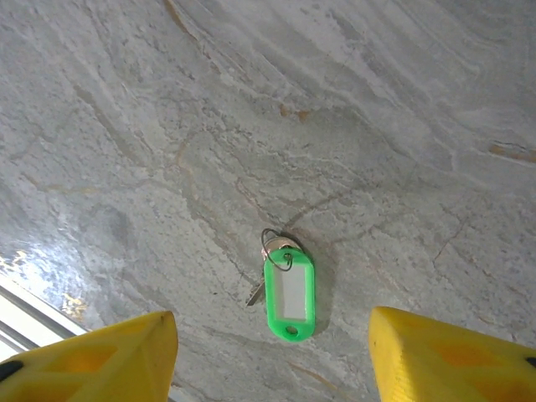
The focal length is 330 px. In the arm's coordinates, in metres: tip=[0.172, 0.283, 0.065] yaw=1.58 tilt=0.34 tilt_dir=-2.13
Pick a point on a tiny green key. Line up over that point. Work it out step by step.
Tiny green key: at (289, 278)
Spot straight below the gripper: (304, 255)
Offset right in the image ≈ -0.006 m
Offset up in the image ≈ -0.012 m
Image right, in the arm's axes = (cos(yaw), sin(yaw)) = (cos(1.58), sin(1.58)) = (-0.009, 1.000)
Image up, in the arm's axes = (-sin(yaw), cos(yaw)) = (-1.000, -0.009)
Move = offset right × image right + offset up × image up = -0.006 × (-0.009, 1.000) + (-0.012) × (-1.000, -0.009) = (0.012, -0.006) m
New position = tip + move = (0.172, 0.283) + (0.012, -0.006) = (0.184, 0.277) m
Length of the move = √(0.012² + (-0.006)²) = 0.013 m
Lined up before the move (within 0.02 m)? 0.013 < 0.02, so yes
